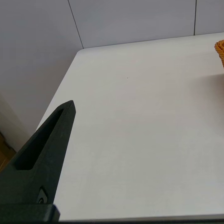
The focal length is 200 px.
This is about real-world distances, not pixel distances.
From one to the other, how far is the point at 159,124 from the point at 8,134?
0.874 meters

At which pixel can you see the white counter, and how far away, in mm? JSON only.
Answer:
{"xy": [138, 124], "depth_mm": 399}

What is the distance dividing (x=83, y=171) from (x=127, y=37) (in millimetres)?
483

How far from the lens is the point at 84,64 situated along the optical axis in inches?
24.36

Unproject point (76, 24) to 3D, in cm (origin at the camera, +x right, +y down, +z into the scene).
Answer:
(-11.0, -27.5, 64.9)

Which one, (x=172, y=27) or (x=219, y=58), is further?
(x=172, y=27)

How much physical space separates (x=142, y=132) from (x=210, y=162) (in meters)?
0.133

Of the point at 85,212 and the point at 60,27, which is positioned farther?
the point at 60,27

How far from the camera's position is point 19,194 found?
2.69 inches

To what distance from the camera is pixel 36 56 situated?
0.728m

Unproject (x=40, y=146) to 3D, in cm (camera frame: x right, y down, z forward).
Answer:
(-3.1, 1.5, 9.3)

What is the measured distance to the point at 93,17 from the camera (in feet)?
2.073

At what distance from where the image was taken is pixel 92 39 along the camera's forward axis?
2.226 ft

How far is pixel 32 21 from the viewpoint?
2.133ft

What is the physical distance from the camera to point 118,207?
28.9 centimetres

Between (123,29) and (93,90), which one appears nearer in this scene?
(93,90)

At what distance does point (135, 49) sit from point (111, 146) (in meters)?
0.381

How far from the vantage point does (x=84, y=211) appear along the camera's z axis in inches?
11.63
